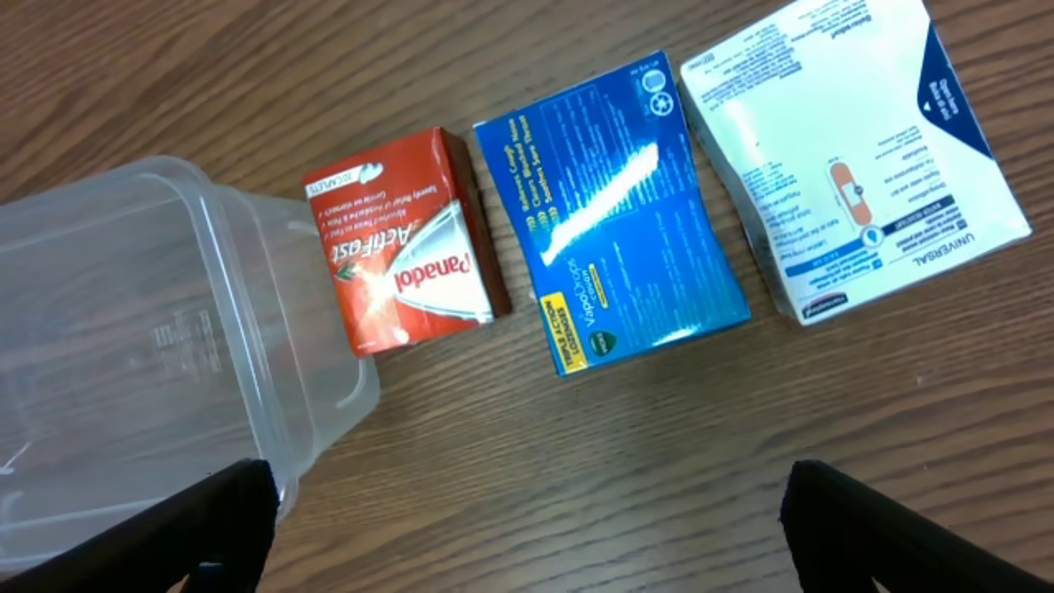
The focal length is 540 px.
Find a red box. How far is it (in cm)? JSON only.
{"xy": [404, 242], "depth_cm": 23.5}
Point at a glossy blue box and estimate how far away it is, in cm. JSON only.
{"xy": [613, 210], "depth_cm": 21.1}
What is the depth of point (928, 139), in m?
0.183
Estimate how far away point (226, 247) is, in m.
0.178
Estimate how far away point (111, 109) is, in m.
0.293
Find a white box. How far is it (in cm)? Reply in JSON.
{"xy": [853, 157], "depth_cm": 18.5}
